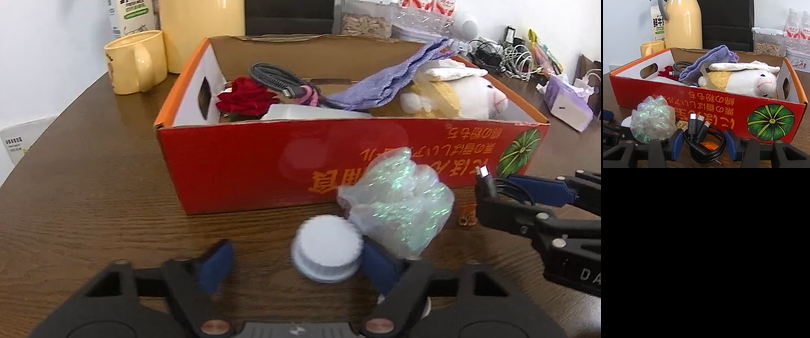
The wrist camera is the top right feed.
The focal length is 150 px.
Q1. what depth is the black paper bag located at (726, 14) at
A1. 53.8 cm

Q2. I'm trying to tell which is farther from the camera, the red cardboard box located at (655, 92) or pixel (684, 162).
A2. The red cardboard box located at (655, 92)

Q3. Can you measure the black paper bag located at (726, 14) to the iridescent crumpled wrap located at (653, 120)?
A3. 50.1 cm

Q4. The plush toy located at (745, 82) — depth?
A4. 20.6 cm

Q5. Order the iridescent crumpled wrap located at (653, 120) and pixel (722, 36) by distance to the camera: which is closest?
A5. The iridescent crumpled wrap located at (653, 120)

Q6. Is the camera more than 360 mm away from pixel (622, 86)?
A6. No

